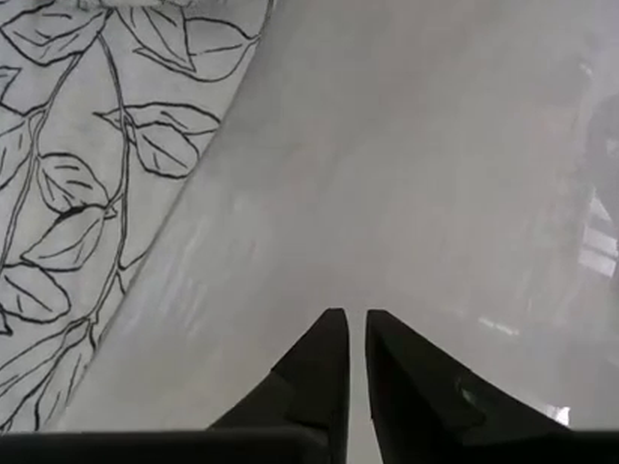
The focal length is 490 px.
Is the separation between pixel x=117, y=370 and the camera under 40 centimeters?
Yes.

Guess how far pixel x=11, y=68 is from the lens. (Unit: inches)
8.6

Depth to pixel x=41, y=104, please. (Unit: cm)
22.1

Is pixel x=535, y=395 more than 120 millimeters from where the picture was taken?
Yes.

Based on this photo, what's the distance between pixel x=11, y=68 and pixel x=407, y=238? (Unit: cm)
21.1

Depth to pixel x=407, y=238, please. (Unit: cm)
27.5

